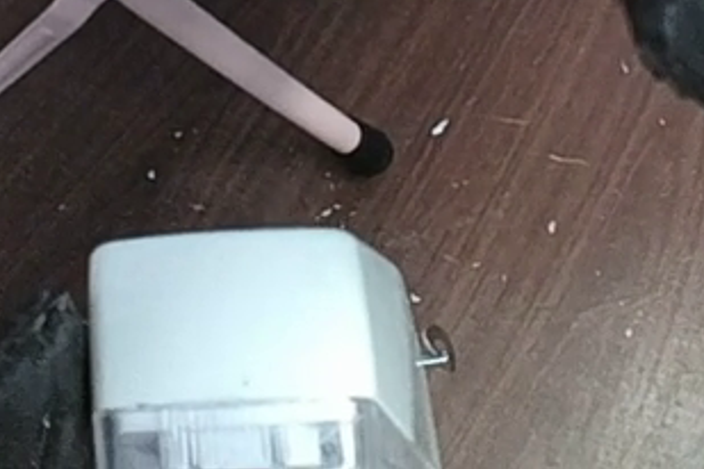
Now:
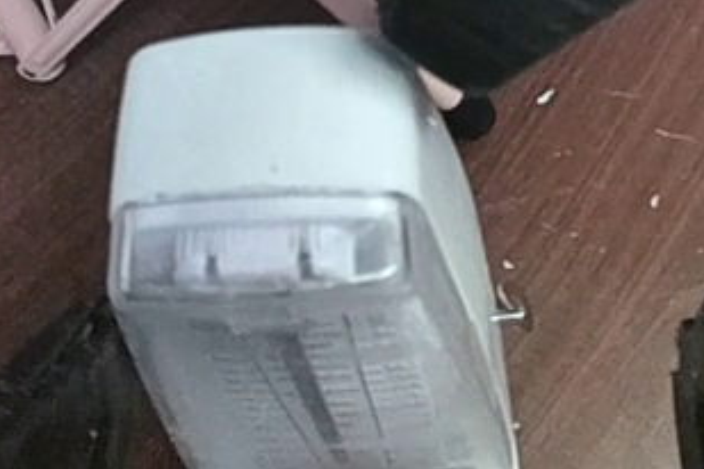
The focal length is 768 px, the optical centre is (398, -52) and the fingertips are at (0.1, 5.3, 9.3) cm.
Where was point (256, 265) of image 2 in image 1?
[234, 463]
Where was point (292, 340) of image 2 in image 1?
out of view
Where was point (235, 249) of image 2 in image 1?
[214, 449]
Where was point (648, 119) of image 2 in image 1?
[541, 145]
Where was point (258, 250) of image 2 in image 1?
[235, 450]
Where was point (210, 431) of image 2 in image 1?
out of view
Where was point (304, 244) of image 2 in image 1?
[275, 443]
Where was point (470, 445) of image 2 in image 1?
out of view
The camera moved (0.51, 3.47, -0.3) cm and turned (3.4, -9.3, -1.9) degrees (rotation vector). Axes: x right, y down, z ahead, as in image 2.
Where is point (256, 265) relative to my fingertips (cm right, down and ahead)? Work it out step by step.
Same point in image 1: (234, 463)
Lens distortion: too large to triangulate
Depth by eye ≈ 8.0 cm
Right of the camera ≈ -1.6 cm
Down from the camera ≈ 3.5 cm
From the fingertips = (right, down, depth) − fingertips = (-1.6, 3.5, 8.0) − (0.1, 5.3, 9.3) = (-1.7, -1.8, -1.3) cm
If I closed now, would that point be between the fingertips? no
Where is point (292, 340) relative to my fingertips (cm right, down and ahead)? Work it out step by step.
Same point in image 1: out of view, so can't triangulate
Depth by eye ≈ 8.2 cm
Right of the camera ≈ -1.3 cm
Down from the camera ≈ 4.6 cm
From the fingertips = (right, down, depth) − fingertips = (-1.3, 4.6, 8.2) − (0.1, 5.3, 9.3) = (-1.4, -0.7, -1.1) cm
If I closed now, would that point be between the fingertips? maybe
